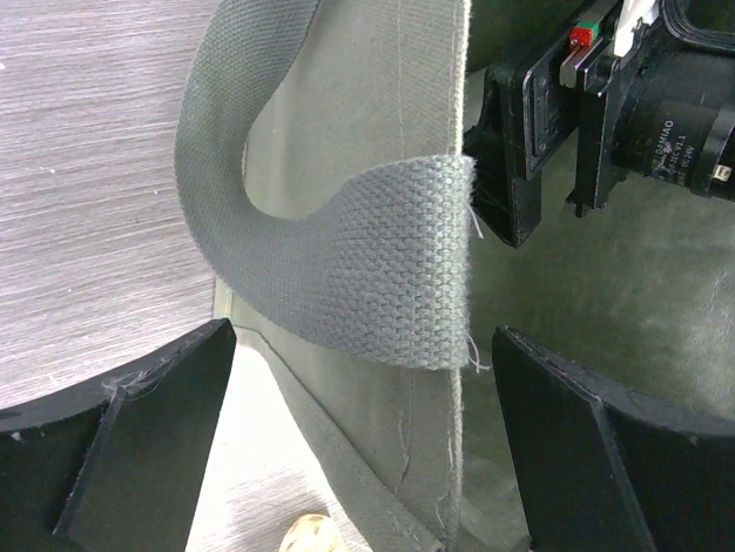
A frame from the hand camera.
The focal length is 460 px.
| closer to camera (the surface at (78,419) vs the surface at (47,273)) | the surface at (78,419) |
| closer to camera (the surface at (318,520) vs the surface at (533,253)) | the surface at (533,253) |
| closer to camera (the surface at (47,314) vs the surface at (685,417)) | the surface at (685,417) |
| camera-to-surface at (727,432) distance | 6.2 centimeters |
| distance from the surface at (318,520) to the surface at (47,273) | 27.5 centimeters |
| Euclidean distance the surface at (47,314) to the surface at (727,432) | 36.7 centimeters |
